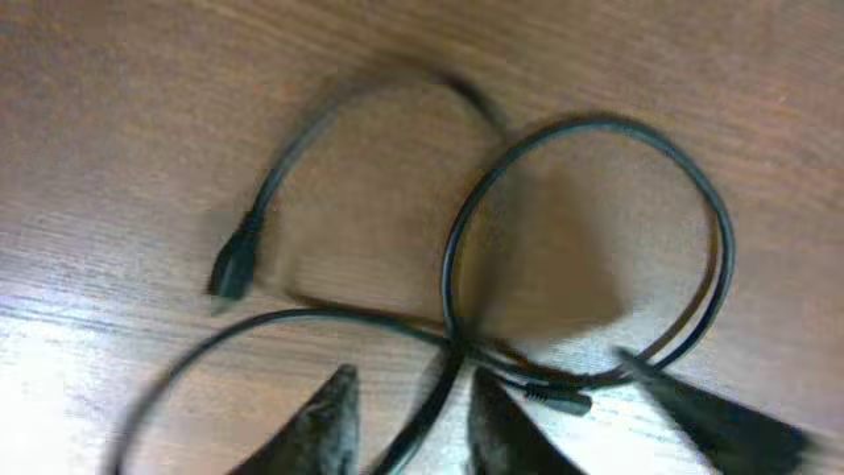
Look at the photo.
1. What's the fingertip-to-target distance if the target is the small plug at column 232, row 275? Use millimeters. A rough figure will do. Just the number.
156
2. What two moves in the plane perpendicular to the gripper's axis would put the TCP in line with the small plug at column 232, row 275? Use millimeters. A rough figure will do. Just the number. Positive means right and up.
-96, -40
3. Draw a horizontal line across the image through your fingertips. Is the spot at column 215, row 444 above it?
no
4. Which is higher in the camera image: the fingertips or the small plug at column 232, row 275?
the small plug at column 232, row 275
